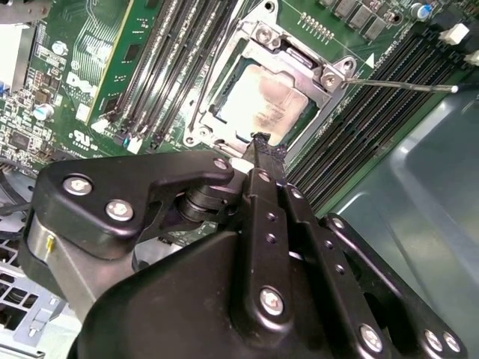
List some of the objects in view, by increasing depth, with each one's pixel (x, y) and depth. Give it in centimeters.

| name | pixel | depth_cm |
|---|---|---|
| green RAM module | [138, 24] | 14.6 |
| green motherboard | [103, 78] | 15.0 |
| black RAM slot | [152, 46] | 16.7 |
| black RAM slot | [138, 117] | 19.0 |
| black RAM slot | [153, 116] | 19.0 |
| black RAM slot | [161, 132] | 19.7 |

